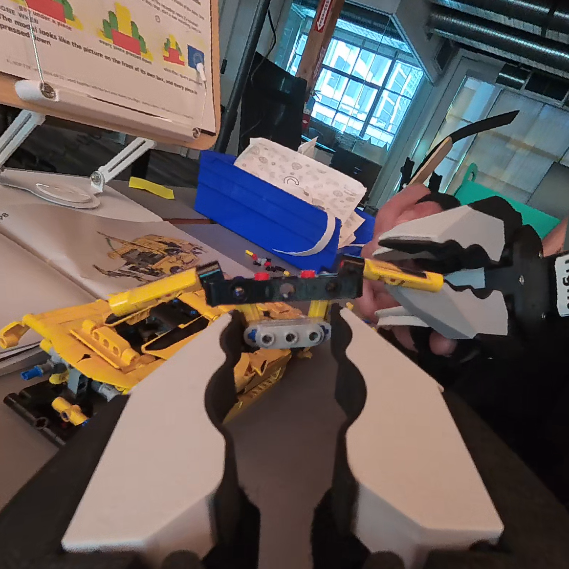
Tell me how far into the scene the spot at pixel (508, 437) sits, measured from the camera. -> 0.390 metres
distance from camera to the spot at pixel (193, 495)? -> 0.064 metres
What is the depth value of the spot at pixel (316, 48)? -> 4.478 metres
